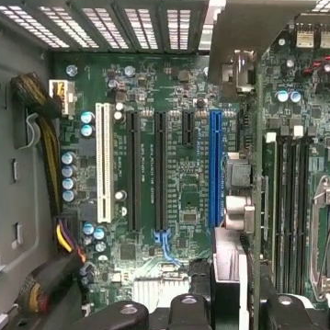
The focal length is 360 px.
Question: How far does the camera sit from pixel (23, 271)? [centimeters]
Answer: 23 cm

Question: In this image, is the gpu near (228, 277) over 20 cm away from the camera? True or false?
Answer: false

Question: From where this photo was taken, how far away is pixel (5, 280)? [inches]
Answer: 8 in

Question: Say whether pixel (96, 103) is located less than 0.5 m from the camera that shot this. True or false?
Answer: true

